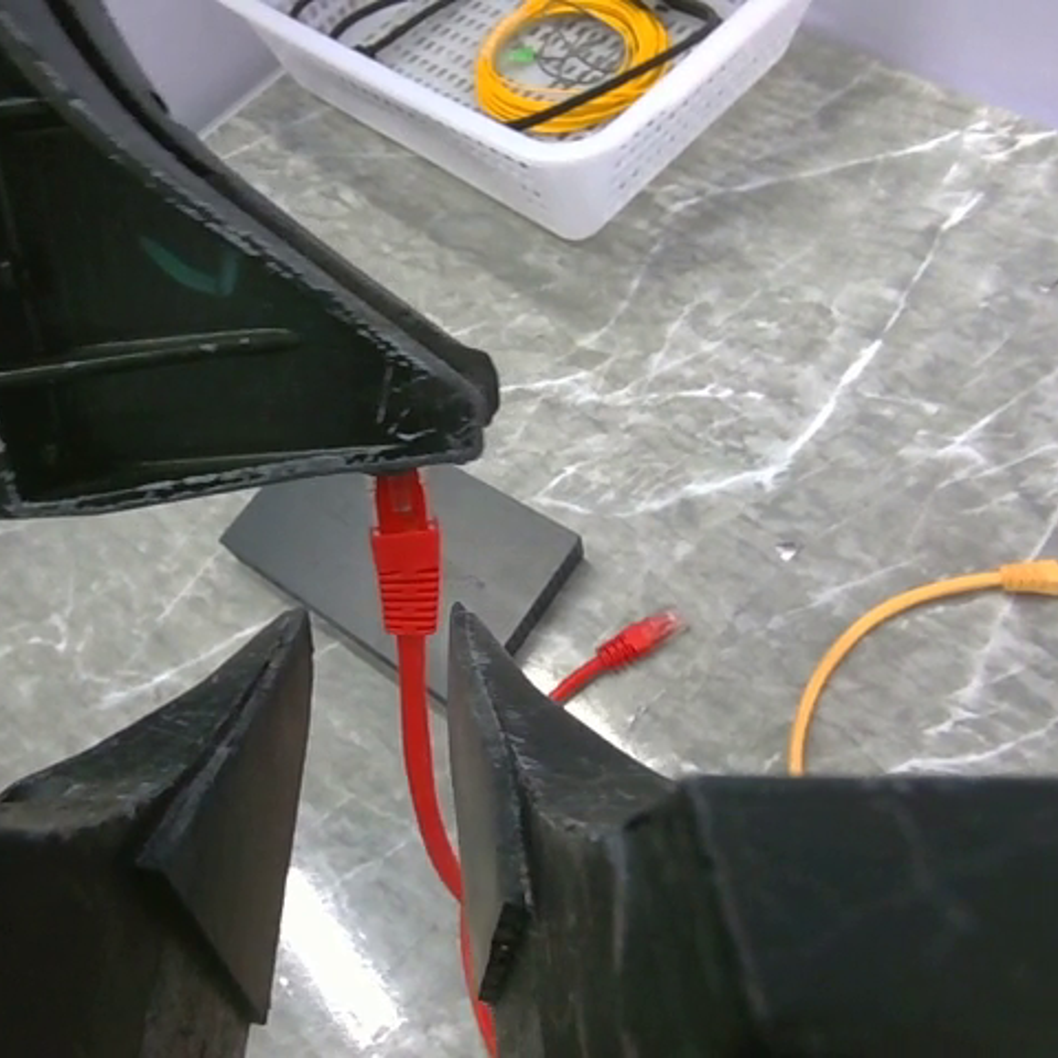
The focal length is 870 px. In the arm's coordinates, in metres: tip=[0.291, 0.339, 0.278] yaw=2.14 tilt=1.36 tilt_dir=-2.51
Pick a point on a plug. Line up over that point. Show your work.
Plug: pixel (404, 563)
Going straight down, the gripper lands at: (555, 840)
Gap right in the image ≈ 0.002 m
Gap up in the image ≈ 0.016 m
Image right, in the arm's axes = (cos(yaw), sin(yaw)) = (cos(2.14), sin(2.14)) = (-0.539, 0.842)
Image up, in the arm's axes = (-sin(yaw), cos(yaw)) = (-0.842, -0.539)
Move = gap right * image right + gap up * image up = 0.002 * (-0.539, 0.842) + 0.016 * (-0.842, -0.539) = (-0.015, -0.007) m
Goal = tip + move = (0.291, 0.339) + (-0.015, -0.007) = (0.276, 0.332) m
Distance to move = sqrt((-0.015)^2 + (-0.007)^2) = 0.017 m
Lined up already (within 0.02 m)? 0.017 < 0.02, so yes
